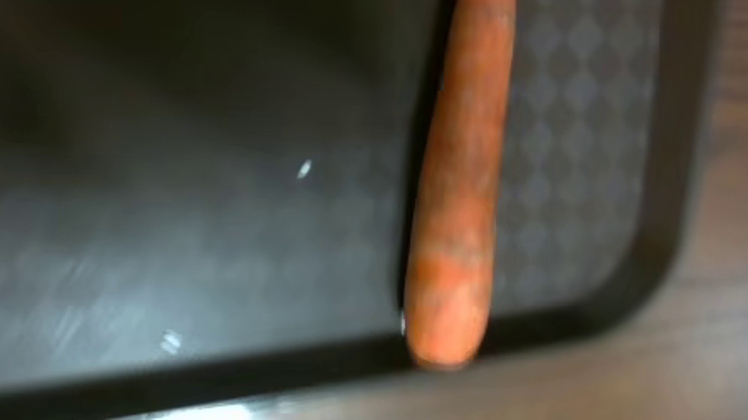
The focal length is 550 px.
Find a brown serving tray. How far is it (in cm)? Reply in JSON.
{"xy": [110, 162], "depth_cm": 16.0}
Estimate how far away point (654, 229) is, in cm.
21.6
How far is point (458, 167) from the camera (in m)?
0.166
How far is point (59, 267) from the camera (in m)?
0.164
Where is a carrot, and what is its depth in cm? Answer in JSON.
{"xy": [454, 229], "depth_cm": 16.7}
